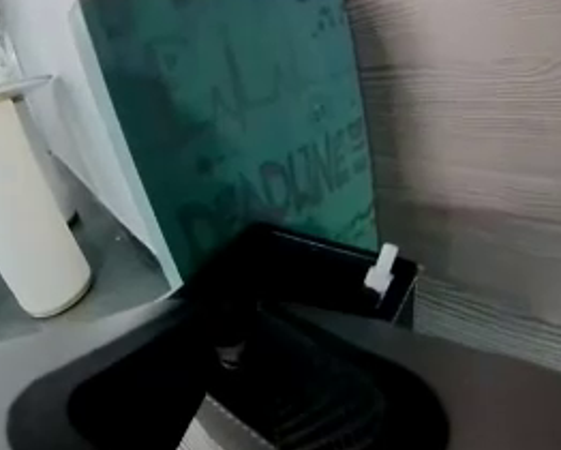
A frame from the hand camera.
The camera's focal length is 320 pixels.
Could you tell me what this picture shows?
A dark gripper is close to an open black container, with a green panel bearing printed lettering behind it, a cream cylinder to the left and a wood-grain surface to the right.

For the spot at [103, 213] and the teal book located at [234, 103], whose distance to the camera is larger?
the spot at [103, 213]

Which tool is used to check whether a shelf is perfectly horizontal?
A spirit level

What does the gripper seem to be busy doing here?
It seems to be reaching toward an open black container with a small white item at its rim.

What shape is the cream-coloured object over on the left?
It is shaped like a cylinder.

